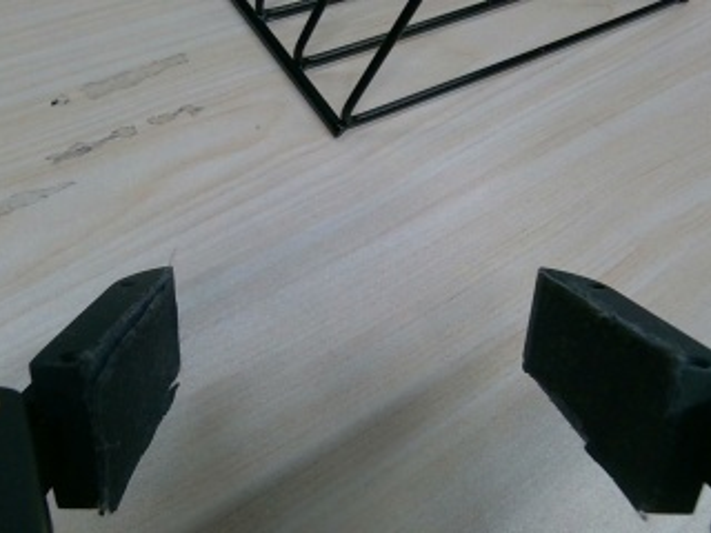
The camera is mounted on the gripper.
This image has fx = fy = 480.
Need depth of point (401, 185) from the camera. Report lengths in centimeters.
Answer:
16.4 centimeters
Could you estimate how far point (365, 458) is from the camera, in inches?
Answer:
4.8 inches
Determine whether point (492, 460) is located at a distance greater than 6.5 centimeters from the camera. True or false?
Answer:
true
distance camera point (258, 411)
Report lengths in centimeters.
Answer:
12.3 centimeters
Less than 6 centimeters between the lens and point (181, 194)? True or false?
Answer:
false
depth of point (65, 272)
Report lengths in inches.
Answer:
5.2 inches
